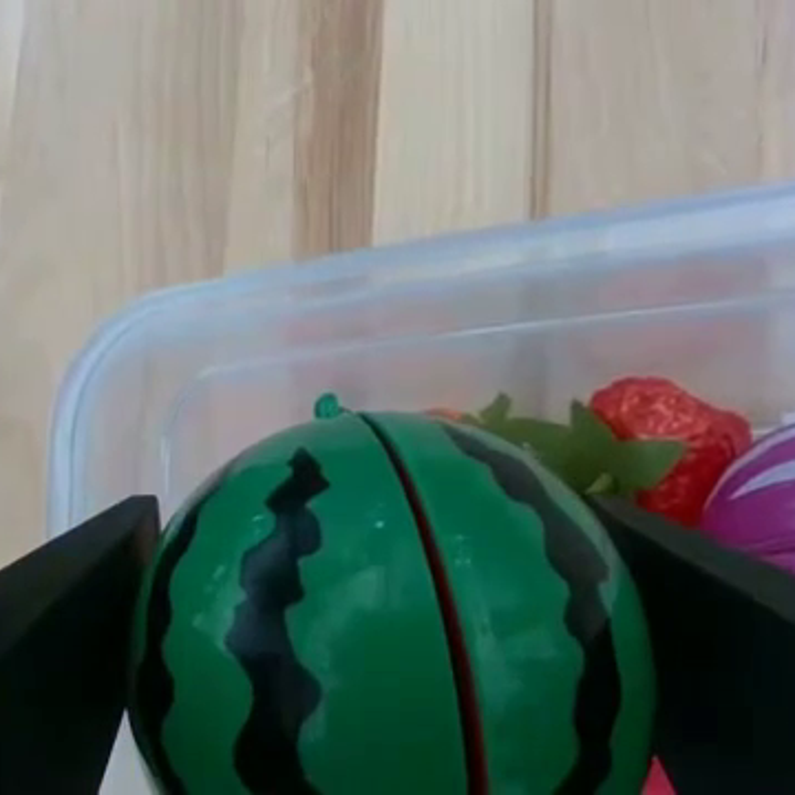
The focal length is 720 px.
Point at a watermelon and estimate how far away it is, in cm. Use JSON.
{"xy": [389, 637], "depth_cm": 6.4}
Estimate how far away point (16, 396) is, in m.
0.242
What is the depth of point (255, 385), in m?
0.208
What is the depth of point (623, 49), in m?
0.180
